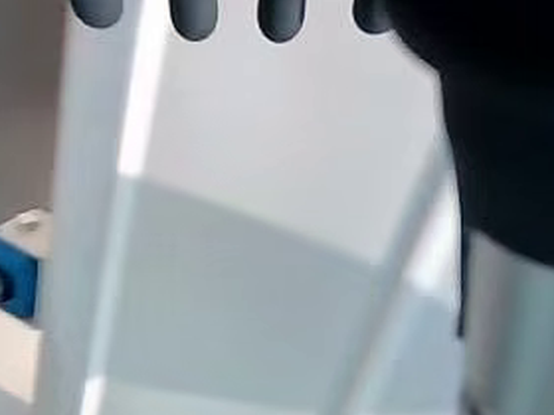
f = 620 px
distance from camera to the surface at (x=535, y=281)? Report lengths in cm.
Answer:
6.8 cm.
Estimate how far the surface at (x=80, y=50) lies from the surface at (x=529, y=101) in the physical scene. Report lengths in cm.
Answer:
25.0 cm.
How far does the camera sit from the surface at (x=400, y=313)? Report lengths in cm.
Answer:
22.9 cm.
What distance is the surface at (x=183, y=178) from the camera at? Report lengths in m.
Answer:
0.259 m.
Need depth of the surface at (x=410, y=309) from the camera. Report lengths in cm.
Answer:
22.7 cm.
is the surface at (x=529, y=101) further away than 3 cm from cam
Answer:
Yes.
